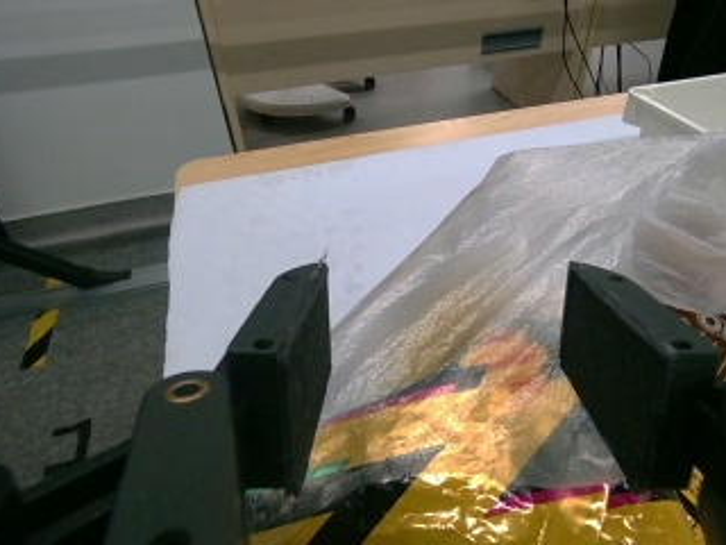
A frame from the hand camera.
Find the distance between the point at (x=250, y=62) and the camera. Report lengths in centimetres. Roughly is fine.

138cm

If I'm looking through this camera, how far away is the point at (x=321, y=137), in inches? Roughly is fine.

74in

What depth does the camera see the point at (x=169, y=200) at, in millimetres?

1524mm

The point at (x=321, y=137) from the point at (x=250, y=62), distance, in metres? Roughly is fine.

0.53m

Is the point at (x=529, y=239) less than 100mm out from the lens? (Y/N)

N

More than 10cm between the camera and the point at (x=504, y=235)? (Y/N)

Y

